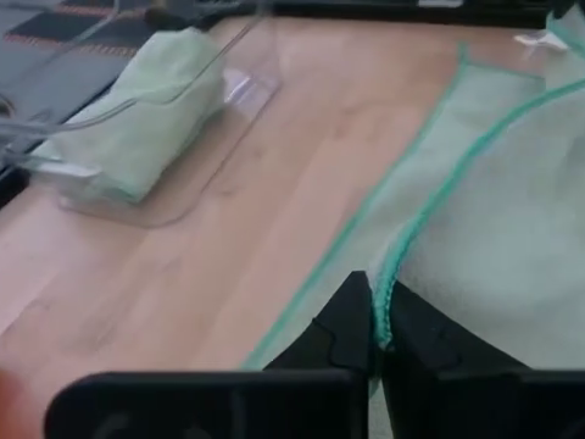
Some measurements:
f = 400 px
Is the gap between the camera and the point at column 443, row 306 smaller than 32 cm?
Yes.

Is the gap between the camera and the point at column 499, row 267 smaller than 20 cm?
No.

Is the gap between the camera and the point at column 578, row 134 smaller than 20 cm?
No.

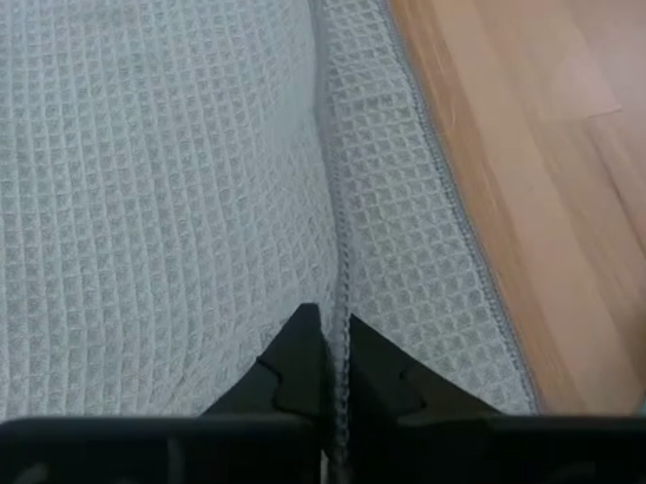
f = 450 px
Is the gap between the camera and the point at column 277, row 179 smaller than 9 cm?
No.

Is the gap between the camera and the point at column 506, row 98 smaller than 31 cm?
Yes.

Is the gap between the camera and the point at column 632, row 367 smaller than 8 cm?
No.

